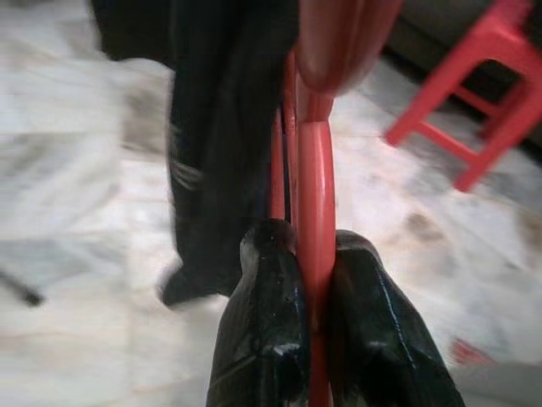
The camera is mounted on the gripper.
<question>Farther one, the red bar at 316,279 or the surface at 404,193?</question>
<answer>surface at 404,193</answer>
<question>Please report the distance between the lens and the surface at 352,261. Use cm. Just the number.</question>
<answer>7.1</answer>
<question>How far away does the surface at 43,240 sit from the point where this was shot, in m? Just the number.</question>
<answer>0.770</answer>
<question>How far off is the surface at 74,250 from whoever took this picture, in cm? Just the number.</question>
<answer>77.2</answer>
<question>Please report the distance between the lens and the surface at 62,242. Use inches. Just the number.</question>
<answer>30.5</answer>
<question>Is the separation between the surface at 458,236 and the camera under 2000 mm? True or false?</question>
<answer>true</answer>
